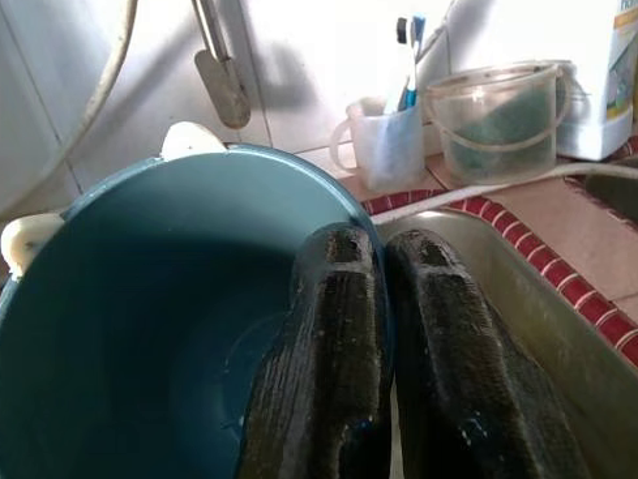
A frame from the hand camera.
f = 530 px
Q1. I'd like the distance from the camera to the spot at pixel (497, 112). Give it in centimeters. Number only.
A1. 42.5

Q2. From this vantage point, how far off is the spot at pixel (324, 350) in centimeters? Number only.
A2. 6.1

Q3. Find which of the spot at pixel (523, 4) and the spot at pixel (624, 375) lies farther from the camera.
A3. spot at pixel (523, 4)

Q4. Depth-wise, which is further back, the spot at pixel (341, 294) or the spot at pixel (38, 227)?
A4. spot at pixel (38, 227)

Q5. The spot at pixel (38, 227) and the spot at pixel (324, 350): distance in centimeters? Number only.
A5. 7.7

Q6. Please tell me the depth of the spot at pixel (365, 353) as seen from the camera. Give it in centimeters. Number only.
A6. 6.2

Q7. Measure the straight-line distance from the spot at pixel (624, 375) to the spot at pixel (365, 353). Give it in centimeters. Number only.
A7. 30.3

